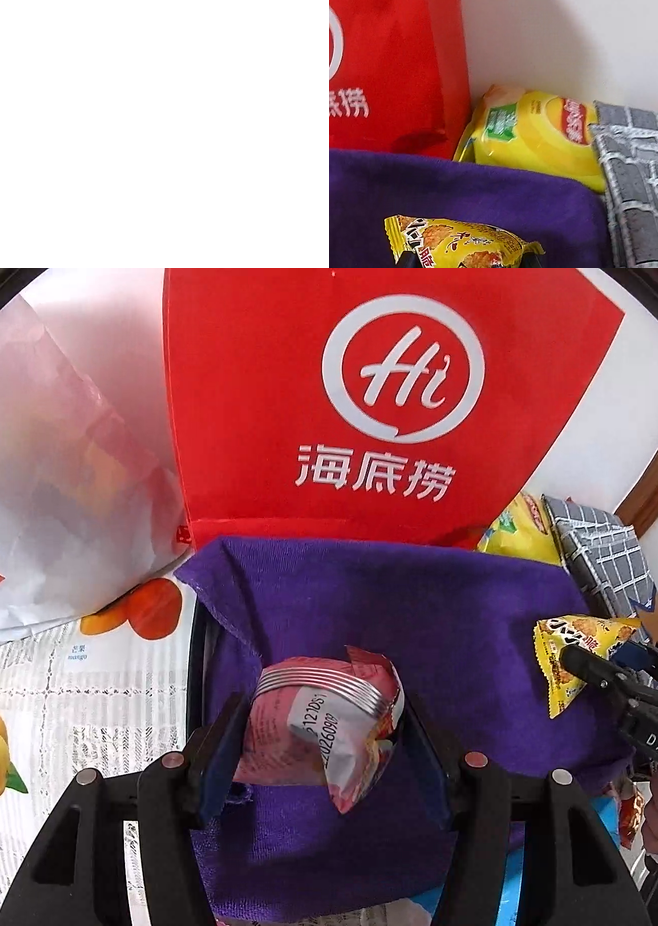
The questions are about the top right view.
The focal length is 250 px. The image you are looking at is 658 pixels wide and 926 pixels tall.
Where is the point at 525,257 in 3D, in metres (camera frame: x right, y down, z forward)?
(0.015, 0.052, 0.096)

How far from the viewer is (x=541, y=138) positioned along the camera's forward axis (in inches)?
8.72

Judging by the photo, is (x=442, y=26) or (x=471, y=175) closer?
(x=442, y=26)

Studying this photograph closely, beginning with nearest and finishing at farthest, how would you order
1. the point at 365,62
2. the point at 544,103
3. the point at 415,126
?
the point at 365,62 < the point at 415,126 < the point at 544,103

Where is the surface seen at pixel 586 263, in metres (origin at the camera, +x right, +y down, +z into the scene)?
(0.063, 0.079, 0.135)

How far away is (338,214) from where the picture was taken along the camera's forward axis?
19.0cm

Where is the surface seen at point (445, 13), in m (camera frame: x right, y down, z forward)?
(-0.032, -0.091, 0.167)

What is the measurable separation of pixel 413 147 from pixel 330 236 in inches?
4.45

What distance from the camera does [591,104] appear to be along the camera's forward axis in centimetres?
26.8

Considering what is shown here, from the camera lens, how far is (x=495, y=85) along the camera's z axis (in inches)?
11.28

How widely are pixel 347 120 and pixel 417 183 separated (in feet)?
0.288

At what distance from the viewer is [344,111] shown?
190 mm

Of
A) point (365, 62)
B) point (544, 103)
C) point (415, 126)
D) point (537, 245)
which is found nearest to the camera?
point (537, 245)

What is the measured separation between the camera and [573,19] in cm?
24.0

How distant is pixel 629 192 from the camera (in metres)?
0.151

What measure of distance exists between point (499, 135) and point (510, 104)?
0.042 meters

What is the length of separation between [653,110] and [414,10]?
306 mm

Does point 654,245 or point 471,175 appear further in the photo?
point 471,175

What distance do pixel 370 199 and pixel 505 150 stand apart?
5.17 inches

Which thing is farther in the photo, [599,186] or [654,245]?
[599,186]

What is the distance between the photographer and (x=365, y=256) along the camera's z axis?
160 mm

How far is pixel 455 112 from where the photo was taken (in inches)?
8.46

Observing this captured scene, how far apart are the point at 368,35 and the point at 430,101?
2.66 inches
